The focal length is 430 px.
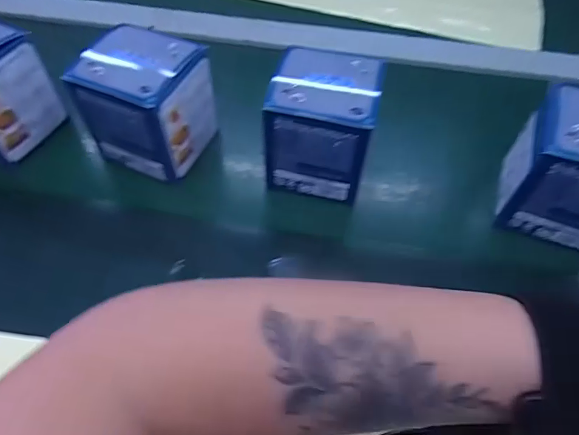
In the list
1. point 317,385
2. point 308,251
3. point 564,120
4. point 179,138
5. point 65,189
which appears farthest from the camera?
point 65,189

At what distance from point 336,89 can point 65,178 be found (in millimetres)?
315

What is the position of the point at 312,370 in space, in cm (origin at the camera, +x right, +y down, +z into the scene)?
(0.8, 5.0, 14.1)

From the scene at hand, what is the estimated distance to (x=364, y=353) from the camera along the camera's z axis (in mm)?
141

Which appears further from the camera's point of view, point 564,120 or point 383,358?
point 564,120

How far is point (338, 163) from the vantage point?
33.8 cm

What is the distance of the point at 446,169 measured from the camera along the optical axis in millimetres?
424

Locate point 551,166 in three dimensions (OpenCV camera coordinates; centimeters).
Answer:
(18.3, -3.6, 30.3)

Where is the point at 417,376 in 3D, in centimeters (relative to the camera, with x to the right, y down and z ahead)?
(4.2, 5.2, 14.1)

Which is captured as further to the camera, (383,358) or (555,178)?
(555,178)

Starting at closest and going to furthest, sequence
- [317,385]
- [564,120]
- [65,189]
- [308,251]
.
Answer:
[317,385] < [564,120] < [308,251] < [65,189]

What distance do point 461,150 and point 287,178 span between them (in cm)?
17.8

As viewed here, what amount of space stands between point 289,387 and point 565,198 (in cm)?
28.1

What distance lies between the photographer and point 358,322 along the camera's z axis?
146 millimetres

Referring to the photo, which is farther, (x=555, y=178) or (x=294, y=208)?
(x=294, y=208)

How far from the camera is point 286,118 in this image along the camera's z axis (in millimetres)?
317

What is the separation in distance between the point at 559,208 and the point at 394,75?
197mm

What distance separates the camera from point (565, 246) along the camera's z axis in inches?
13.96

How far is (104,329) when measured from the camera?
0.153m

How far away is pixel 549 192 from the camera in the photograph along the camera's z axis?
32.0 cm

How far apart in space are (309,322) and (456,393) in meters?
0.053

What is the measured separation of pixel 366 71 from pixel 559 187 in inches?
6.49

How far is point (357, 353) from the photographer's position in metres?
0.141
